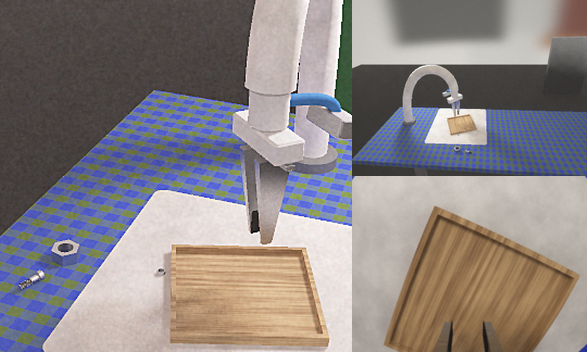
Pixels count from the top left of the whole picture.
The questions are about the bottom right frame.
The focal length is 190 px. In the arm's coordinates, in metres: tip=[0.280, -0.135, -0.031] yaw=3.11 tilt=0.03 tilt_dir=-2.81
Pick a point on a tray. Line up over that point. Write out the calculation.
Tray: at (476, 293)
Spot straight below the gripper: (465, 293)
Error right in the picture ≈ 0.011 m
Error up in the picture ≈ -0.001 m
Picture right, in the arm's axes = (cos(yaw), sin(yaw)) = (cos(3.11), sin(3.11)) = (-1.000, 0.032)
Picture up, in the arm's axes = (-sin(yaw), cos(yaw)) = (-0.032, -1.000)
Move = error right × picture right + error up × picture up = 0.011 × (-1.000, 0.032) + (-0.001) × (-0.032, -1.000) = (-0.011, 0.001) m
Target = tip + move = (0.280, -0.135) + (-0.011, 0.001) = (0.269, -0.134) m
Length of the move = √((-0.011)² + 0.001²) = 0.011 m
Lined up to begin with (within 0.02 m)? 0.011 < 0.02, so yes
